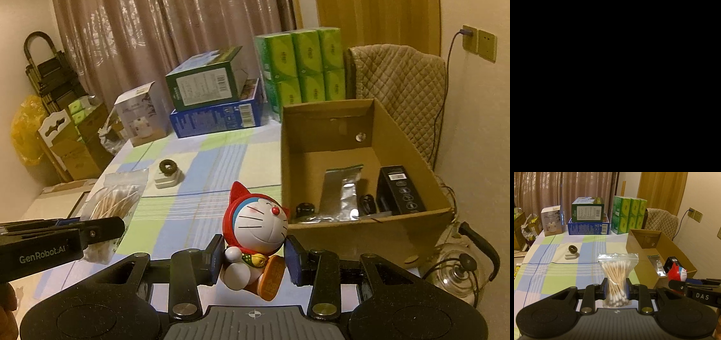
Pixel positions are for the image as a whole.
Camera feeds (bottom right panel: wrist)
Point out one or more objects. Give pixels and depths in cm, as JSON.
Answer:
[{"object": "table", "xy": [550, 275], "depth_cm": 37.6}]

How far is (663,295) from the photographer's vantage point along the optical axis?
0.256ft

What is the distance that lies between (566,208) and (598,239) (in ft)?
3.82

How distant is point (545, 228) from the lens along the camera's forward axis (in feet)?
1.82

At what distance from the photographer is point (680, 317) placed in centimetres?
4.6

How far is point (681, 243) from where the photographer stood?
92.0 centimetres

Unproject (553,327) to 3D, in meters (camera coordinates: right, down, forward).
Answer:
(-0.035, 0.039, 0.038)

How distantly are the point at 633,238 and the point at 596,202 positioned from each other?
1.087 ft

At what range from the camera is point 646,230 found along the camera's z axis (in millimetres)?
550

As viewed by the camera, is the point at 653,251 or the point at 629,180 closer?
the point at 653,251

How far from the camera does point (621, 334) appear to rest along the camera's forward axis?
41 mm

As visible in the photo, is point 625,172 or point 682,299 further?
point 625,172

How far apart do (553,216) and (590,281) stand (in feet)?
1.60

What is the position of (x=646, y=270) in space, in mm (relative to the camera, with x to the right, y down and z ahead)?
(104, 52, 360)

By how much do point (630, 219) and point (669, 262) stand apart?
1.368 feet

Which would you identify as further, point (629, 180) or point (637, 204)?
point (629, 180)

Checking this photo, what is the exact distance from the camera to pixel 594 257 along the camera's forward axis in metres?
0.51

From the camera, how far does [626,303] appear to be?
0.422 ft
